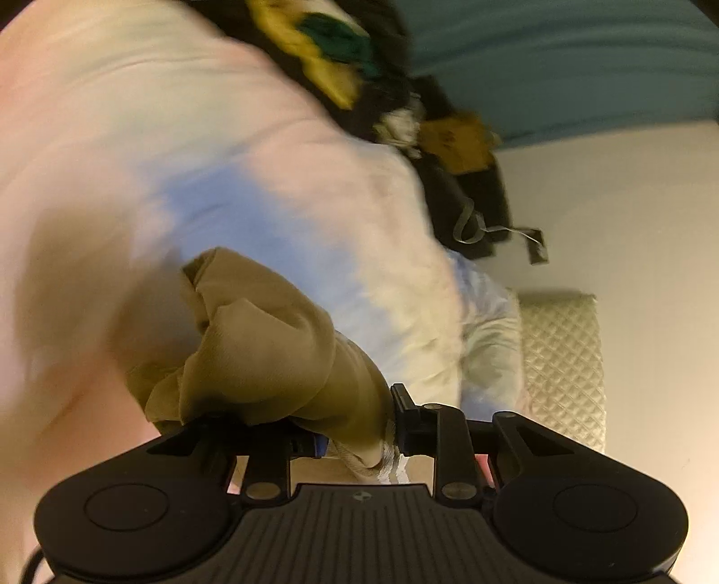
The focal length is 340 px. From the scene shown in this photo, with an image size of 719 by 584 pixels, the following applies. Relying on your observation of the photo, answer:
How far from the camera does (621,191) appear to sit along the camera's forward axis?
1.204 m

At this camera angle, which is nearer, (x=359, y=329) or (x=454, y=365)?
(x=359, y=329)

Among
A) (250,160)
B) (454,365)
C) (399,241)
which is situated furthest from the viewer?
(454,365)

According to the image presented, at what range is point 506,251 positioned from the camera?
1.517 metres

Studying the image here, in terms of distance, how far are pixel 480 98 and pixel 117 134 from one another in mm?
1659

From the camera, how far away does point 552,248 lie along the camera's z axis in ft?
4.521

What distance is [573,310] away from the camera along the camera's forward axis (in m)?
1.159

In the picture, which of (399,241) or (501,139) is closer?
(399,241)

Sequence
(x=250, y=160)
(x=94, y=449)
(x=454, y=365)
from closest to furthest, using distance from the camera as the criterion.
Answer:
(x=94, y=449)
(x=250, y=160)
(x=454, y=365)

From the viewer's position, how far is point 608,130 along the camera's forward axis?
1272 mm

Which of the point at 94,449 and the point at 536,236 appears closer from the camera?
the point at 94,449

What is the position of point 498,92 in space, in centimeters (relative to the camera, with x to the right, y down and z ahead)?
(66.5, -108.0, 128.0)

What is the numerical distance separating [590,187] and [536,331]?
33.38 inches

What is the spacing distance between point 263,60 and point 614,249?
1.537 meters

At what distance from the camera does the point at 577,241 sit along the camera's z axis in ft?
4.294

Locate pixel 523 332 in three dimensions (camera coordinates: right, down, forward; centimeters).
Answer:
(64.9, 8.7, 124.0)

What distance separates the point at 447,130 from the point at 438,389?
1.197 metres

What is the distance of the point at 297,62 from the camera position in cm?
72.9

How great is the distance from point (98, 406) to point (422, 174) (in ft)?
3.378

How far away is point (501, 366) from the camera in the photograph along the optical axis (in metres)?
0.829

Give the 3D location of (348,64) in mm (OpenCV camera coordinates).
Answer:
(-47, -778, 837)

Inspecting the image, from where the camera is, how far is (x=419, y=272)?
0.619 meters
